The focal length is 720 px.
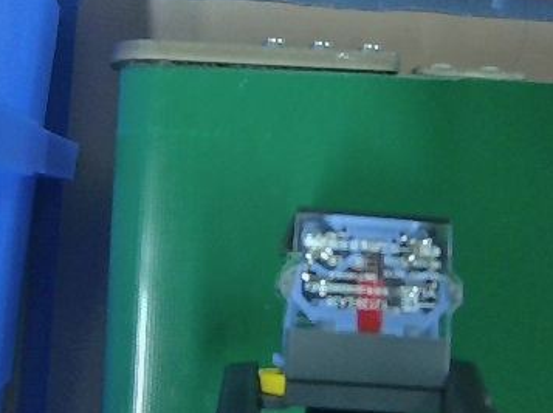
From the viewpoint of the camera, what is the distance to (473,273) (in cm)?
20.4

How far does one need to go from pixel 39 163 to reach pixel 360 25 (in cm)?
13.3

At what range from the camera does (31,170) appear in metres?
0.204

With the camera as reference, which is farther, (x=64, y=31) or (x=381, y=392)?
(x=64, y=31)

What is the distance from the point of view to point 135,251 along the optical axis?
0.196m

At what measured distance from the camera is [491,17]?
0.911 feet

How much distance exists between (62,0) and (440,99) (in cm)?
15.0

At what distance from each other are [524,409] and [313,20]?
15.6 centimetres

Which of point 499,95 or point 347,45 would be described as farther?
point 347,45

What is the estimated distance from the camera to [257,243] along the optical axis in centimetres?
19.8

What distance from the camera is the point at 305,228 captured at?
0.140 metres

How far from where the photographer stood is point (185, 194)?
197mm

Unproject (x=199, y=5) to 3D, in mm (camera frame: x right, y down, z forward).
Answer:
(-30, -77, 270)

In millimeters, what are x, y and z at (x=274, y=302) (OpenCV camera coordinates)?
(0, 26, 198)

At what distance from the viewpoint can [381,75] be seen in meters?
0.202

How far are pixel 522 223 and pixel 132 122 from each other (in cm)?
11.4

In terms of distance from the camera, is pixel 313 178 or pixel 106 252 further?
pixel 106 252

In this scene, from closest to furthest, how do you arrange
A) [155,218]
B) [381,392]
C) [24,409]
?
[381,392] < [155,218] < [24,409]

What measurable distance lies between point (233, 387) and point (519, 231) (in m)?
0.102

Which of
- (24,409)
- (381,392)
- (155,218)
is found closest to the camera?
(381,392)

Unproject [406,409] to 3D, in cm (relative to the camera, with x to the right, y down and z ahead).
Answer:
(2.4, 3.7, 13.6)

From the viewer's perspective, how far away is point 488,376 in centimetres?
20.4

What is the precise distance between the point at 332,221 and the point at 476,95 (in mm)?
86
